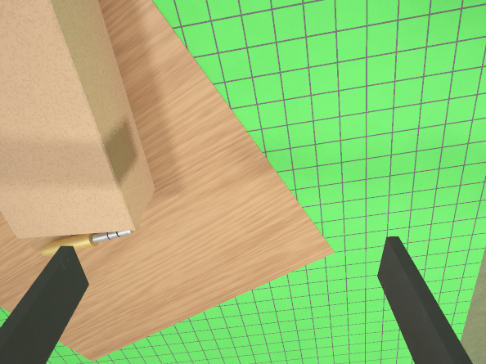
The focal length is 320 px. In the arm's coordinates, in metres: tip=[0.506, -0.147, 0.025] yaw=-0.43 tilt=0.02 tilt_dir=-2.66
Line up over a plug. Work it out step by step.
Plug: pixel (81, 241)
Going straight down, the gripper lands at: (242, 137)
Offset right in the picture ~ -0.119 m
Offset up in the picture ~ -0.072 m
Picture right, in the arm's axes = (cos(yaw), sin(yaw)) = (cos(-0.43), sin(-0.43)) = (0.909, -0.417)
Picture up, in the arm's axes = (-sin(yaw), cos(yaw)) = (0.417, 0.909)
Move = offset right * picture right + offset up * picture up = -0.119 * (0.909, -0.417) + (-0.072) * (0.417, 0.909) = (-0.138, -0.016) m
New position = tip + move = (0.506, -0.147) + (-0.138, -0.016) = (0.368, -0.163) m
Distance to move = sqrt((-0.138)**2 + (-0.016)**2) = 0.139 m
Lined up before the move (within 0.02 m)? 0.139 >= 0.02, so no
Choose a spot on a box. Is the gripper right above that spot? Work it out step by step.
Box: pixel (63, 117)
Going straight down, the gripper lands at: (242, 137)
Offset right in the picture ~ -0.078 m
Offset up in the picture ~ 0.033 m
Picture right, in the arm's axes = (cos(yaw), sin(yaw)) = (cos(-0.43), sin(-0.43)) = (0.909, -0.417)
Picture up, in the arm's axes = (-sin(yaw), cos(yaw)) = (0.417, 0.909)
Move = offset right * picture right + offset up * picture up = -0.078 * (0.909, -0.417) + 0.033 * (0.417, 0.909) = (-0.057, 0.063) m
New position = tip + move = (0.506, -0.147) + (-0.057, 0.063) = (0.449, -0.084) m
Distance to move = sqrt((-0.057)**2 + 0.063**2) = 0.085 m
Lined up (within 0.02 m)? 0.085 >= 0.02, so no
